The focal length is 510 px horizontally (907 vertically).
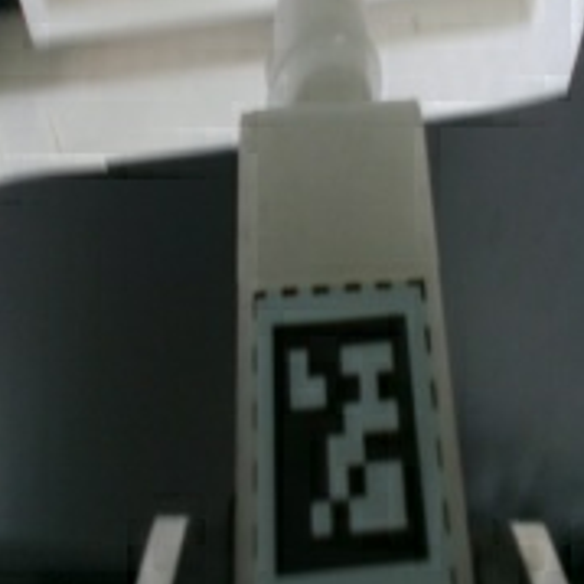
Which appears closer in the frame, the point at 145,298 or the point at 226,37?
the point at 226,37

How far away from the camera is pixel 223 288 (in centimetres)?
25.8

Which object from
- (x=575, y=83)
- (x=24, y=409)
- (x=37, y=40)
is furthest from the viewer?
(x=24, y=409)

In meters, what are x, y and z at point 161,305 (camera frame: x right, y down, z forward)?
(-0.065, 0.004, 0.260)

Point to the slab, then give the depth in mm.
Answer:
[141, 102], 177 mm

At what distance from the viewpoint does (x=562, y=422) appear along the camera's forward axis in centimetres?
32.6

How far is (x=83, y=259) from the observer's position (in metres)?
0.244

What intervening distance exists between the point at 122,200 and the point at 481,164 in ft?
0.530

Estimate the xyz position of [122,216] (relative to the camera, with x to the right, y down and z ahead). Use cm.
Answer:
(-7.6, -1.9, 23.4)

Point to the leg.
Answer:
(331, 282)

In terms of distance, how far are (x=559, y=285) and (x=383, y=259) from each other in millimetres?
240

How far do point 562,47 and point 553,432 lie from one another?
0.198 meters

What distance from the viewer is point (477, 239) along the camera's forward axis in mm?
253

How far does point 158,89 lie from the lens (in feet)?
0.576

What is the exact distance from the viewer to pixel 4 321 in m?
0.258

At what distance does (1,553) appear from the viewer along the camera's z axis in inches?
13.78

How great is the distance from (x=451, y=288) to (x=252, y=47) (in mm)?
142

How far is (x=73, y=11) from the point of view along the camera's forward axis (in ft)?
0.551
